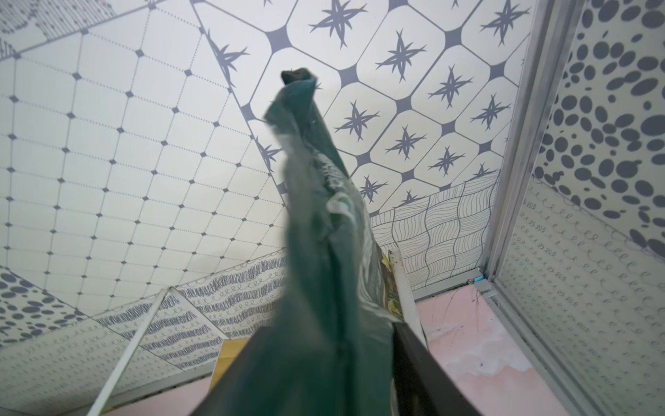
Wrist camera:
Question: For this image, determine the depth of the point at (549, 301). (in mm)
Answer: 441 millimetres

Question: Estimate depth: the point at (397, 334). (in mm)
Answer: 87 millimetres

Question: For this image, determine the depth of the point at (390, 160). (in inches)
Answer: 14.9 inches

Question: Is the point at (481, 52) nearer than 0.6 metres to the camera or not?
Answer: Yes

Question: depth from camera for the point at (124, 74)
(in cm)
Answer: 24.5 centimetres

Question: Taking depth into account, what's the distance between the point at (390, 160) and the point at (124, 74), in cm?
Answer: 34.9 centimetres

